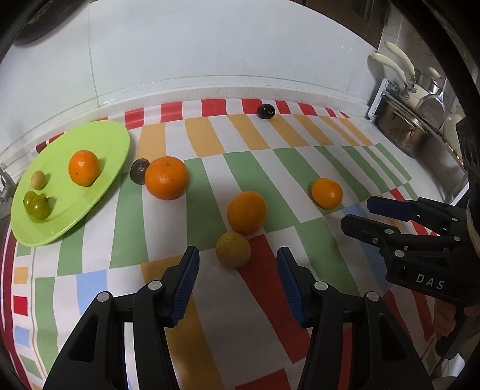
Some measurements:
> which one is shorter in length in real life, the large orange near <167, 175> or the brownish-yellow round fruit near <232, 248>?
brownish-yellow round fruit
> Destination is the brownish-yellow round fruit near <232, 248>. Moving the green plate near <107, 138> there: closer to the camera or farther from the camera?
closer
> If the robot picked up the green plate near <107, 138>, would it need to carry it left or right to reach the brownish-yellow round fruit near <232, 248>?
right
> Please state whether the green plate near <107, 138> is down or up from the brownish-yellow round fruit near <232, 248> in the image frame.
up
> To bring the large orange near <167, 175> over to the brownish-yellow round fruit near <232, 248>, does the robot need to move it down or up in the image?
down
> The camera is staying still. Which way should the large orange near <167, 175> move so it's centred from side to side in the photo?
right
